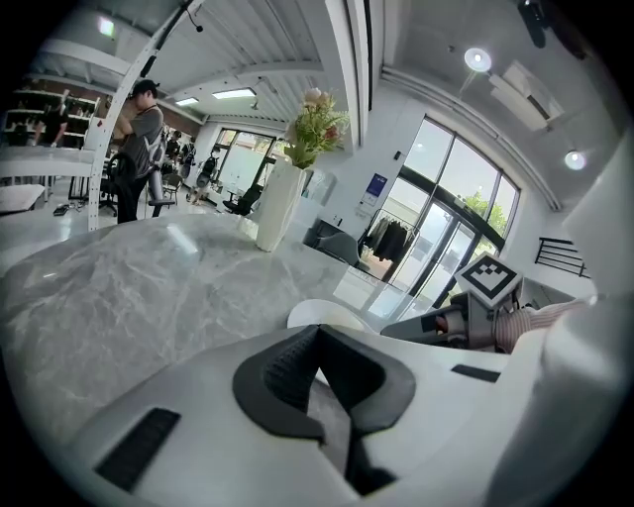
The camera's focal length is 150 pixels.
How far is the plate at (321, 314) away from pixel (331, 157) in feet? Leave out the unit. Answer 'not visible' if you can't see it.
11.6
